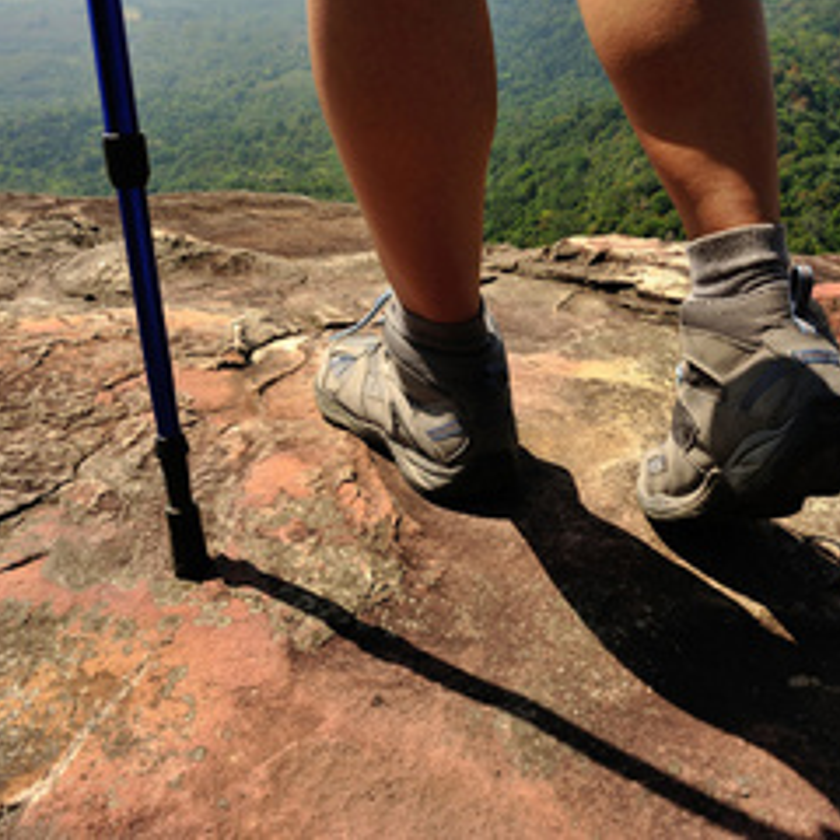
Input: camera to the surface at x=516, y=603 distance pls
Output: around 69.4 cm
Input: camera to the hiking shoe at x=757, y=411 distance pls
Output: around 62.5 cm
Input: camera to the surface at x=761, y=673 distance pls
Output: around 64.5 cm
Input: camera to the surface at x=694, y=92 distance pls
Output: around 66.1 cm
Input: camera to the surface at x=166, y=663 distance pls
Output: around 62.4 cm
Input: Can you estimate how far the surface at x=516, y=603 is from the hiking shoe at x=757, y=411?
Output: around 21.5 cm
